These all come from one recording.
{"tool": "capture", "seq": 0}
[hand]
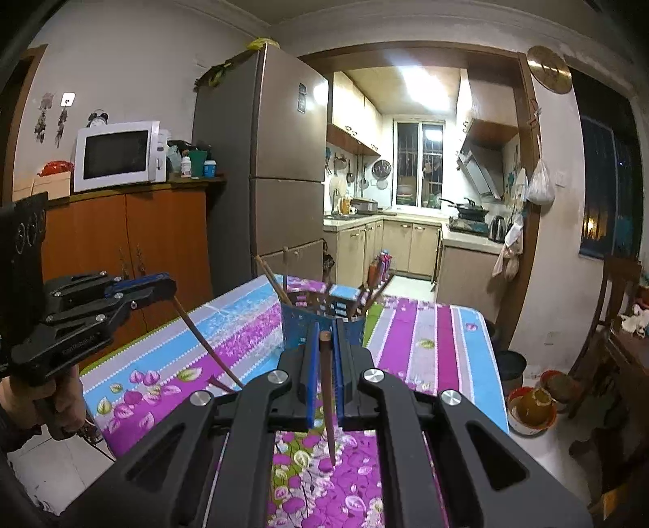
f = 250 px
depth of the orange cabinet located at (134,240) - 0.75 meters
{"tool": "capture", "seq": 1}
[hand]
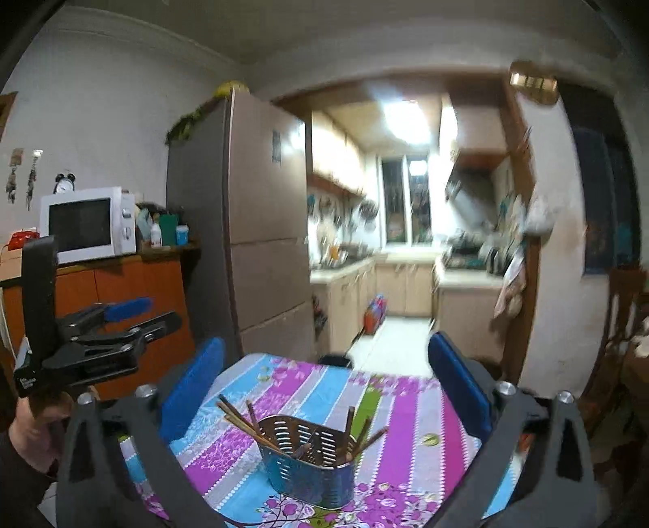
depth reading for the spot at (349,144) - 2.75 meters
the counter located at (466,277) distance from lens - 1.57 meters
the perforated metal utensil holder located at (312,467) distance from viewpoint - 0.24 meters
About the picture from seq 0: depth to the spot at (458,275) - 1.58 meters
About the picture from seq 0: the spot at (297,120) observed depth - 1.11 meters
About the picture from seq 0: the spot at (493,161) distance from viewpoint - 1.72 meters
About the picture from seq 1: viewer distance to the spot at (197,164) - 0.99 meters
